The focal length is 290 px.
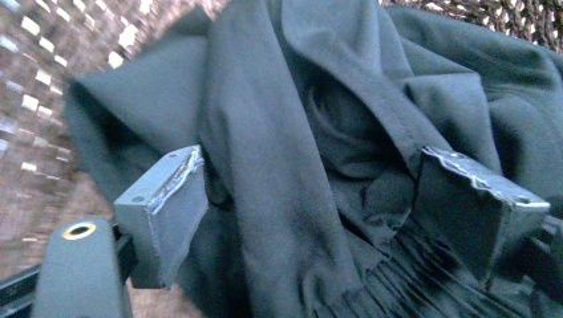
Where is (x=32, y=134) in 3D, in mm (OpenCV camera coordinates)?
(-151, -15, 174)

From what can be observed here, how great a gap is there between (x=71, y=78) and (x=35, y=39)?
0.113 feet

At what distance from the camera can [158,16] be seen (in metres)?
0.209

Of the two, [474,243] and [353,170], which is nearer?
[474,243]

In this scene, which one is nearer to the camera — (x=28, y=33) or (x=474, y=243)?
(x=474, y=243)

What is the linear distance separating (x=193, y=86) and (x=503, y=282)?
0.161 metres

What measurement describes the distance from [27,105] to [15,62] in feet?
0.097

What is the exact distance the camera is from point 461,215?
0.079 meters

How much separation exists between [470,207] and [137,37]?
0.726 ft

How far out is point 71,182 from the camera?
17.4cm

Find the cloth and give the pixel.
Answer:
[279, 100]

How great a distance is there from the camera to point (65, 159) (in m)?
0.175

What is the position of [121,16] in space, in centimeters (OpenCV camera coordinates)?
(-11.4, -10.1, 20.3)

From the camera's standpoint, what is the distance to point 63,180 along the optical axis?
0.566 feet

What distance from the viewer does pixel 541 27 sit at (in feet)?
0.942

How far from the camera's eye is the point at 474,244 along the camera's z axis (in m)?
0.075

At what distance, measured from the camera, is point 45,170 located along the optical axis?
0.171m
